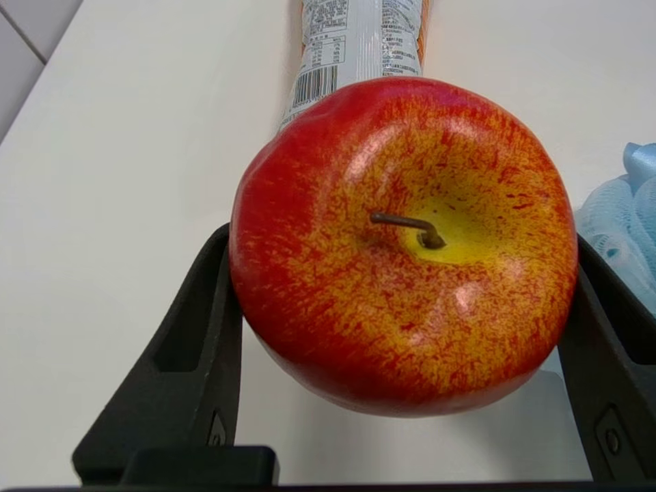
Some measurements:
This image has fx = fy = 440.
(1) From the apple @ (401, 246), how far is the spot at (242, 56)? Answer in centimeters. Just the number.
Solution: 27.7
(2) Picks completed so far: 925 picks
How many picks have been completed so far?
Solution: 925 picks
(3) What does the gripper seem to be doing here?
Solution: Gripping an apple
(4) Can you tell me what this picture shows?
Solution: A shiny red and yellow apple sits between two black gripper fingers above a white surface, with a printed packet behind it and a light blue mesh item to the right.
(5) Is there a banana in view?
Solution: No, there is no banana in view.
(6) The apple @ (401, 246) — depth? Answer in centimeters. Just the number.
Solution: 8.3
